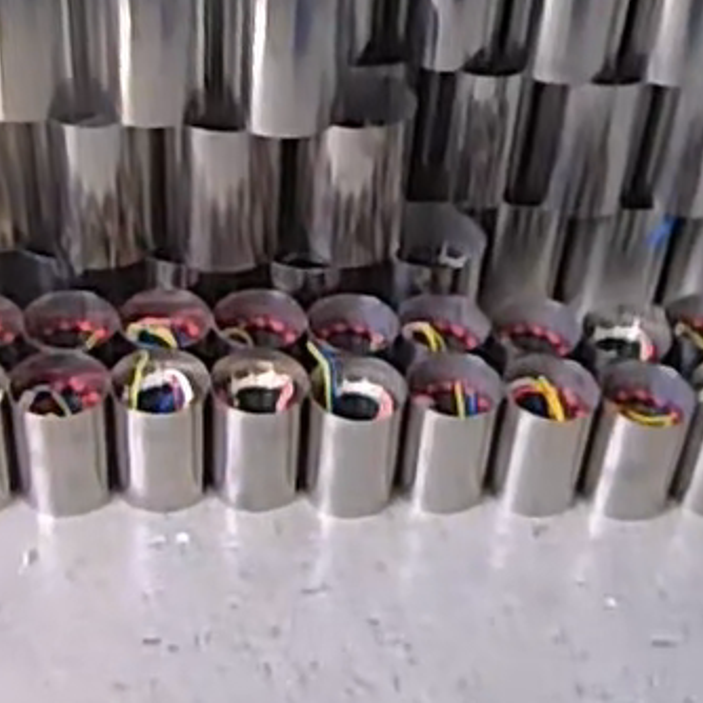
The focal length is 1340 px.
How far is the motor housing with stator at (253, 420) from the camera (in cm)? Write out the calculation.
Edges: (259, 348), (261, 511)
Physical span ≈ 15.8 cm
Span in pixels = √((261 - 259)² + (511 - 348)²) = 163 px
Depth = focal length · physical span / span in pixels = 1340 · 15.8 / 163 = 129.9 cm
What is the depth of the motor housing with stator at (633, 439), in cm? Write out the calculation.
Edges: (652, 362), (625, 519)
Physical span ≈ 15.6 cm
Span in pixels = √((652 - 625)² + (519 - 362)²) = 159 px
Depth = focal length · physical span / span in pixels = 1340 · 15.6 / 159 = 131.5 cm
